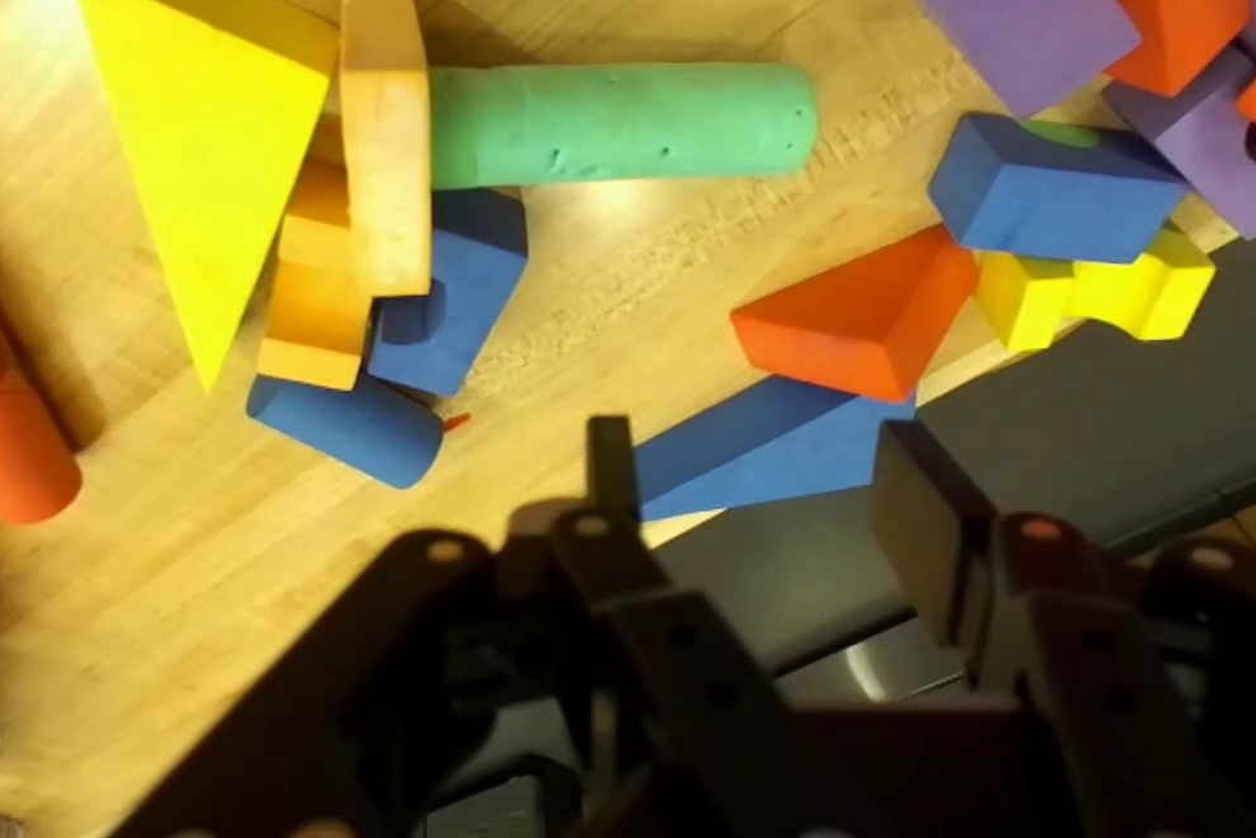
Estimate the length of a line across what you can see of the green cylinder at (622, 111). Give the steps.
True size ≈ 3.5 cm
Edges: (622, 66), (624, 178)
Apparent size = √((624 − 622)² + (178 − 66)²) = 112 px
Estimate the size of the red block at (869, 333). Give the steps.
True size ≈ 8.7 cm
Edges: (775, 374), (972, 290)
Apparent size = √((972 − 775)² + (374 − 290)²) = 214 px
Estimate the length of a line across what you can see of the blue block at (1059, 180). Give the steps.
True size ≈ 4.9 cm
Edges: (1050, 257), (1066, 125)
Apparent size = √((1066 − 1050)² + (257 − 125)²) = 133 px
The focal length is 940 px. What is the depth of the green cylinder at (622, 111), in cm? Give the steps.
Distance = focal length × true size ÷ apparent size = 940 × 3.5 ÷ 112 = 29.4 cm
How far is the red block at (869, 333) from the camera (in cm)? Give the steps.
Distance = focal length × true size ÷ apparent size = 940 × 8.7 ÷ 214 = 38.2 cm
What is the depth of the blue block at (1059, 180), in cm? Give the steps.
Distance = focal length × true size ÷ apparent size = 940 × 4.9 ÷ 133 = 34.6 cm
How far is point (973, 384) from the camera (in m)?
1.801
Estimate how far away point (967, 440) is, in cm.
191.1
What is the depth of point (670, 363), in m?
0.423
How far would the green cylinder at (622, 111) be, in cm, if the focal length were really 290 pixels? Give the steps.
Distance = focal length × true size ÷ apparent size = 290 × 3.5 ÷ 112 = 9.1 cm
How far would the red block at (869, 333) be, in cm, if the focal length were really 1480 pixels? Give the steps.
Distance = focal length × true size ÷ apparent size = 1480 × 8.7 ÷ 214 = 60.2 cm
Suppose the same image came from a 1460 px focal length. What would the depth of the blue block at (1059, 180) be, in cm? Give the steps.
Distance = focal length × true size ÷ apparent size = 1460 × 4.9 ÷ 133 = 53.8 cm
